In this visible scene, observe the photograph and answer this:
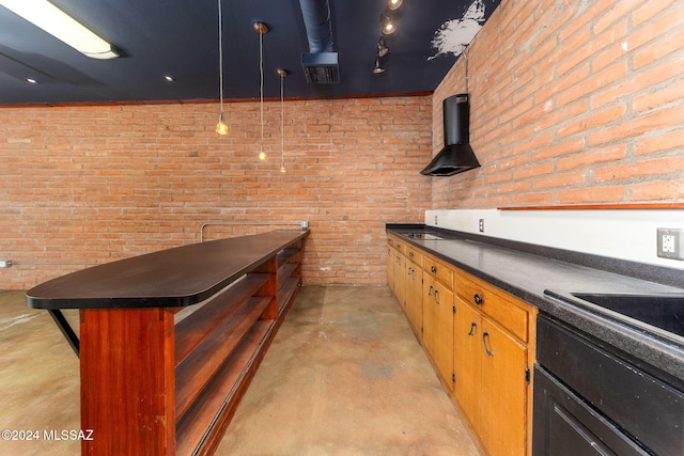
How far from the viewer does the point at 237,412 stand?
1.60 m

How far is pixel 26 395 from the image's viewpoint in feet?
5.80

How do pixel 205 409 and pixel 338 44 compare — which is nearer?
pixel 205 409

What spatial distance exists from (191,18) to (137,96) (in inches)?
90.4

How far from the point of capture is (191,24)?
2.39 m

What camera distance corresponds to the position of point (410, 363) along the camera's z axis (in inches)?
82.7

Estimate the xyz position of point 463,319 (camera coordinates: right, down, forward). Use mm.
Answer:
(674, 511, 1461)

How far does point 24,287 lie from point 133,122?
3126 millimetres

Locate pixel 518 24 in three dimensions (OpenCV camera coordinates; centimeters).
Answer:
(132, -152, 196)

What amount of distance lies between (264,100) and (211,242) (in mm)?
2690

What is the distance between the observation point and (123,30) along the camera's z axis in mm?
2477

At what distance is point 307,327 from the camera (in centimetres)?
273

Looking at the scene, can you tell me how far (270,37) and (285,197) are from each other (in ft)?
6.87

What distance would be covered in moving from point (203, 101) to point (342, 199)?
8.64ft

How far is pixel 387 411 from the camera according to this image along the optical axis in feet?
5.30

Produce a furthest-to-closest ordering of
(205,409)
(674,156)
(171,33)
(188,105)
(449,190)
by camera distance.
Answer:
(188,105) → (449,190) → (171,33) → (205,409) → (674,156)

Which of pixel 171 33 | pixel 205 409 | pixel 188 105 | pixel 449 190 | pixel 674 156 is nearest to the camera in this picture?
pixel 674 156

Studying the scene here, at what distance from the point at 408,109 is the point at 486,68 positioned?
1.67m

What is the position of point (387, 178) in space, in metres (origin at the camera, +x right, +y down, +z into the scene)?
(0.70, -0.76, 4.07)

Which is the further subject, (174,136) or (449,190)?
(174,136)

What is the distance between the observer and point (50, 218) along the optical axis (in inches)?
162

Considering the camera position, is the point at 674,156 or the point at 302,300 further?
the point at 302,300

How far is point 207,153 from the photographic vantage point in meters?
4.14
